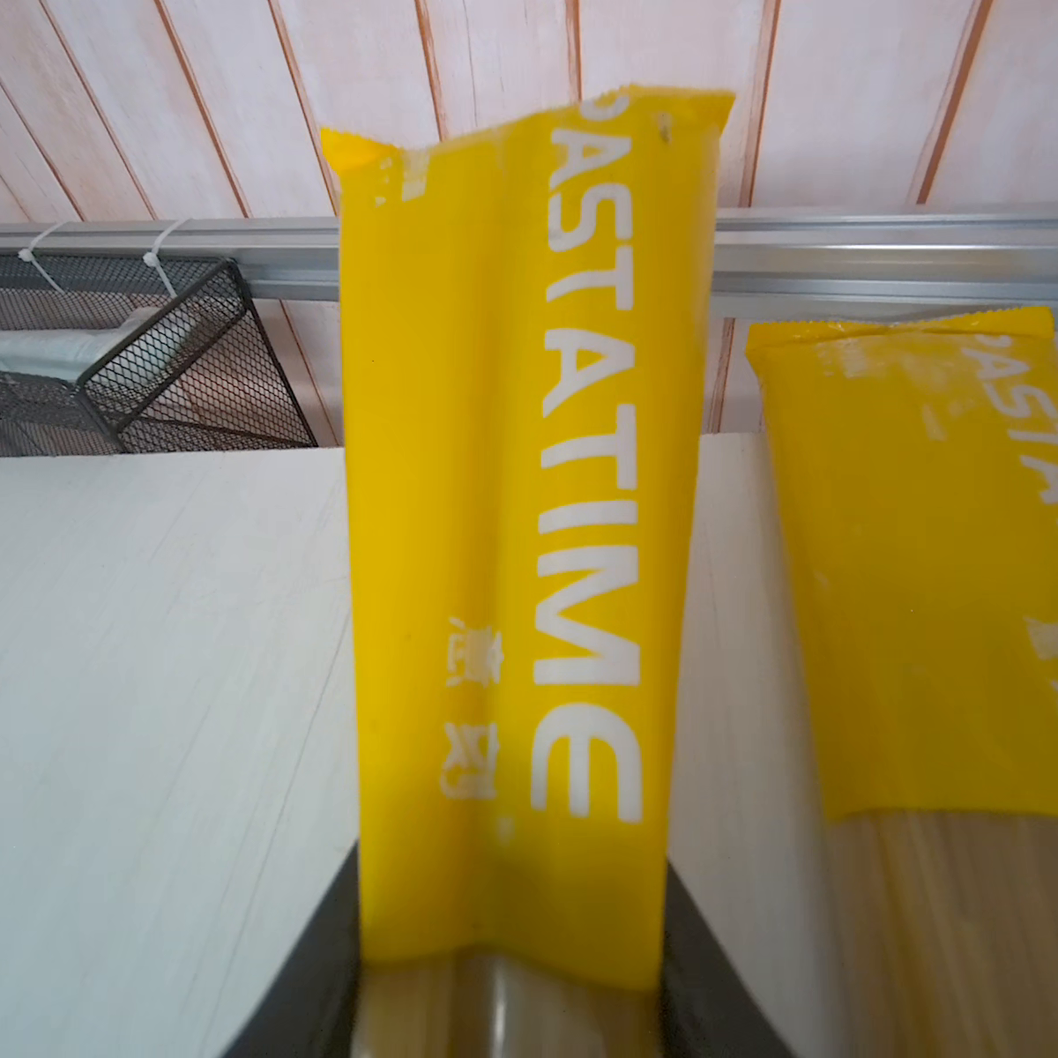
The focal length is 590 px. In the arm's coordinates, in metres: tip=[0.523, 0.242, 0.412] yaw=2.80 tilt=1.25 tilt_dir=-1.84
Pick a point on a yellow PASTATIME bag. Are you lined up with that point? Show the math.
Yellow PASTATIME bag: at (1033, 670)
Where the gripper would land if lowered vertically: (525, 929)
Offset right in the image ≈ 0.106 m
Offset up in the image ≈ 0.030 m
Image right, in the arm's axes = (cos(yaw), sin(yaw)) = (cos(2.80), sin(2.80)) = (-0.942, 0.335)
Image up, in the arm's axes = (-sin(yaw), cos(yaw)) = (-0.335, -0.942)
Move = offset right × image right + offset up × image up = 0.106 × (-0.942, 0.335) + 0.030 × (-0.335, -0.942) = (-0.110, 0.007) m
Goal = tip + move = (0.523, 0.242) + (-0.110, 0.007) = (0.413, 0.249) m
Distance to move = √((-0.110)² + 0.007²) = 0.110 m
Lined up (within 0.02 m)? 0.110 ≥ 0.02, so no
